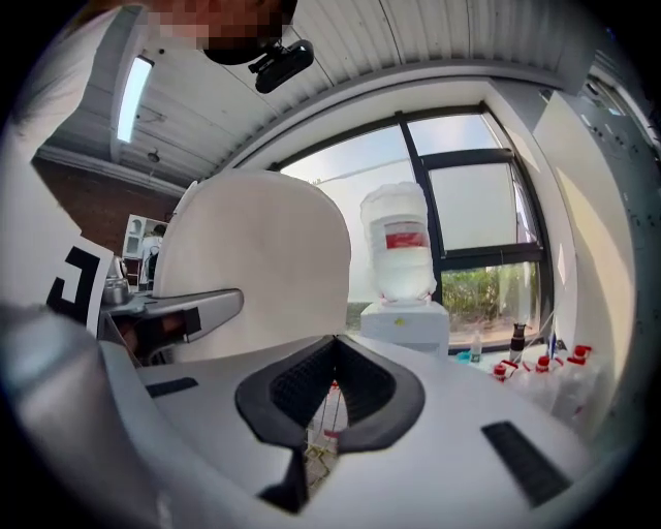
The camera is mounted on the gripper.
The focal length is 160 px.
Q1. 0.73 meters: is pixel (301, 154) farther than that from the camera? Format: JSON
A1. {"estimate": true}

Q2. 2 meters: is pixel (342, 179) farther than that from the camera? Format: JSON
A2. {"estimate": false}

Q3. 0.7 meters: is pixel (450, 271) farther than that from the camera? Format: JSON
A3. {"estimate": true}

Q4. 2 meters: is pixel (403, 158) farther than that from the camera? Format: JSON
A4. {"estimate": false}

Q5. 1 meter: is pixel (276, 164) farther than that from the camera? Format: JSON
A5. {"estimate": true}

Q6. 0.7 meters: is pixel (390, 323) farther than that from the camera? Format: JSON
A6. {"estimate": false}

